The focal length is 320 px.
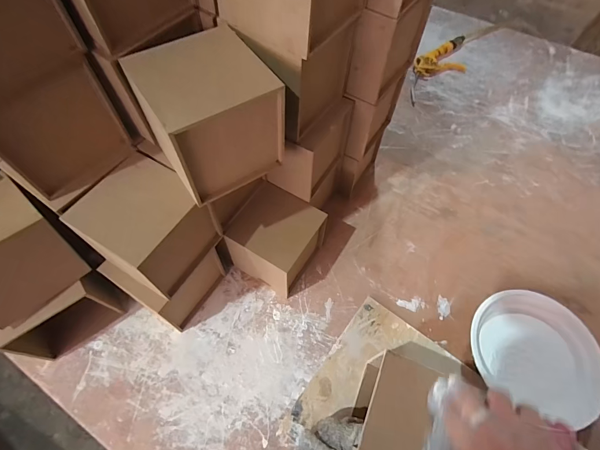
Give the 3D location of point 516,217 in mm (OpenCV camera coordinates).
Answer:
(406, -15, 606)

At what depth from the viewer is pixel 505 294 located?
0.483 metres

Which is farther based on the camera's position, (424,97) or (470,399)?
(424,97)

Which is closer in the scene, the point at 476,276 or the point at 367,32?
the point at 367,32

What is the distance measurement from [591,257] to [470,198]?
219 millimetres

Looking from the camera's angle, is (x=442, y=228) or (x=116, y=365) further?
(x=442, y=228)

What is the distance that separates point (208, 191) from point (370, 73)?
0.251 meters

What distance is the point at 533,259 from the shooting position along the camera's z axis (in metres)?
0.565

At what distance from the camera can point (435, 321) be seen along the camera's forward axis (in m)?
0.517

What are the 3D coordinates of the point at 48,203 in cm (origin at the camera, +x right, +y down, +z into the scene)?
(-27.0, -2.3, 34.6)

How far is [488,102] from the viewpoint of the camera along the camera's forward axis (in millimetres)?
761

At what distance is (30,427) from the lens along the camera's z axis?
45.35 inches

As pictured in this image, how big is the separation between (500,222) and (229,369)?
21.14 inches

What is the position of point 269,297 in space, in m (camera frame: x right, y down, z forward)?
(-0.051, 0.120, 0.532)

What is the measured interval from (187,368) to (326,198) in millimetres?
368

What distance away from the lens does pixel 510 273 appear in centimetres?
55.3

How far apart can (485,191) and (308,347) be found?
0.456 meters

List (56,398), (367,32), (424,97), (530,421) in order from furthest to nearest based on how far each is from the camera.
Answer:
(424,97) → (56,398) → (367,32) → (530,421)

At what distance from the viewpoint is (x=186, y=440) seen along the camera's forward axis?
434 millimetres

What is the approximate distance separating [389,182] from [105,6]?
520mm

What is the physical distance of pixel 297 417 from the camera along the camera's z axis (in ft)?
1.456

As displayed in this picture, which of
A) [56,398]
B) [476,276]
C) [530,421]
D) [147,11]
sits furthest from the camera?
[476,276]

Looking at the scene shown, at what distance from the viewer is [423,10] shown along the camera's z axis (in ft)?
1.361
